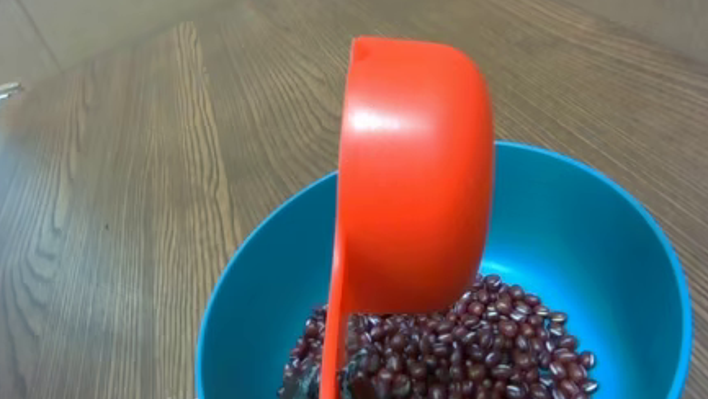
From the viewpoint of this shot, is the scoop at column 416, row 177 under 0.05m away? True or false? False
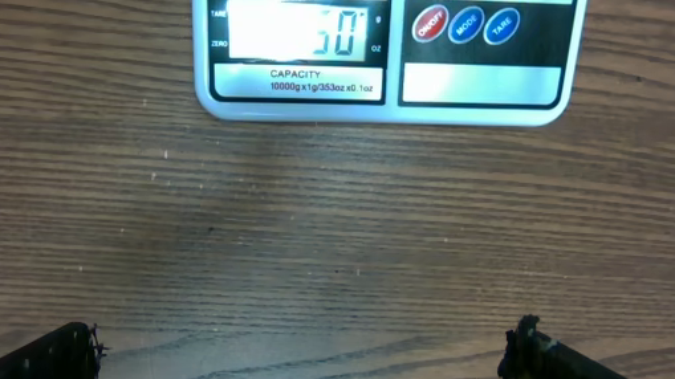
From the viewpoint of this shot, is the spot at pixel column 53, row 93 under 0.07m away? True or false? False
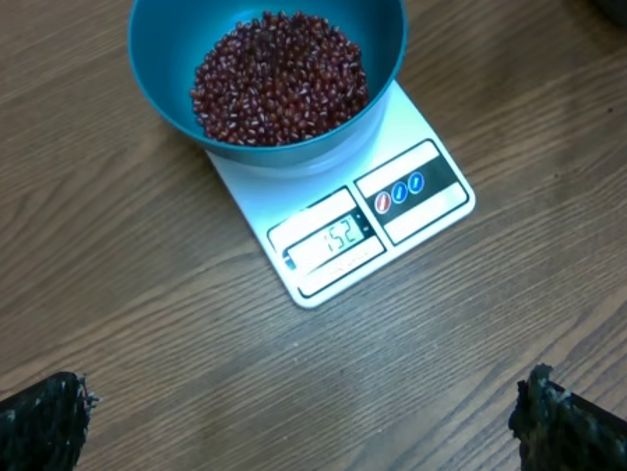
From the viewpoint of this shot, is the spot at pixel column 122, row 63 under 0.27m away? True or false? False
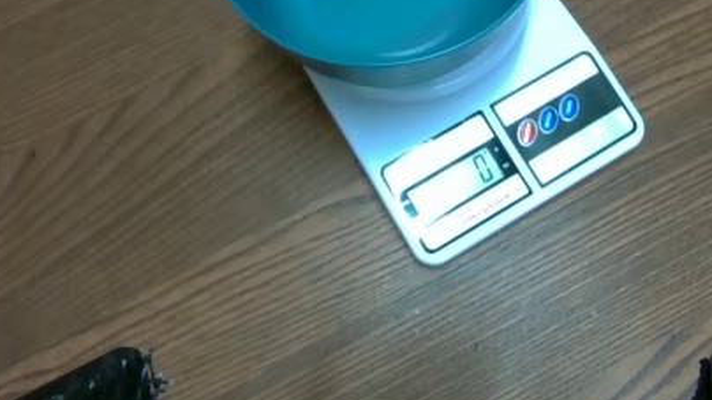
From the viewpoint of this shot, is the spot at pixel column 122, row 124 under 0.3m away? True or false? False
